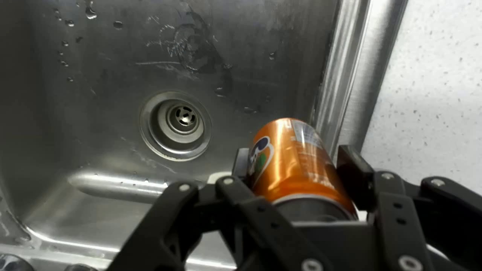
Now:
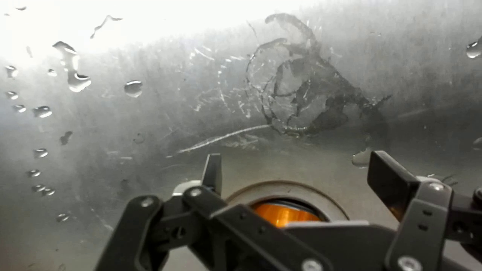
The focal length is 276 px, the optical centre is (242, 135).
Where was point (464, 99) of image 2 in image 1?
[264, 77]
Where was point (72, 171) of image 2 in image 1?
[79, 57]
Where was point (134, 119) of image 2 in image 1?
[115, 41]
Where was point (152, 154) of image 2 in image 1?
[121, 60]
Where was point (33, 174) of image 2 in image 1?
[59, 53]
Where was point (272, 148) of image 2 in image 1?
[179, 74]
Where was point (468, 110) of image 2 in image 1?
[265, 82]
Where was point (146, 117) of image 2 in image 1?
[122, 41]
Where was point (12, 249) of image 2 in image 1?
[41, 88]
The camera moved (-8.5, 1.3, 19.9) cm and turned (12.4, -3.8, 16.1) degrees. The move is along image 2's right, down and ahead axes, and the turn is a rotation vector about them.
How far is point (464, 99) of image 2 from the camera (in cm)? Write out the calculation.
Same point in image 1: (264, 77)
Lens distortion: small
Without the rotation = (264, 77) rotated by (-12.4, 3.8, -16.1) degrees = (273, 130)
Disparity in x = 273 - 464 = -191 px
Pixels from centre = 273 - 242 = 31 px
Depth = (focal length · move right - pixels from centre · move ahead) / disparity = (276 · (-8.5) - 31 · 19.9) / (-191) = (-2346 - 616.9) / (-191) = -2962.9 / (-191) = 15.5 cm
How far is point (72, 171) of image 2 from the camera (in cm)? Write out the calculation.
Same point in image 1: (79, 57)
Lens distortion: small
Without the rotation = (79, 57) rotated by (-12.4, 3.8, -16.1) degrees = (99, 162)
Disparity in x = 99 - 72 = 27 px
Pixels from centre = 99 - 242 = -143 px
Depth = (focal length · move right - pixels from centre · move ahead) / disparity = (276 · (-8.5) - (-143) · 19.9) / 27 = (-2346 - (-2845.7)) / 27 = 499.7 / 27 = 18.5 cm
